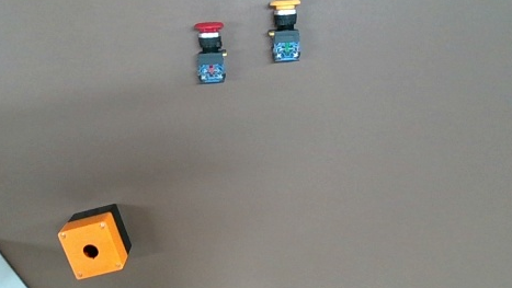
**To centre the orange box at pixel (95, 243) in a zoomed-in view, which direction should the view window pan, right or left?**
left

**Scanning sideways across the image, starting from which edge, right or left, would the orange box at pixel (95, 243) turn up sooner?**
left

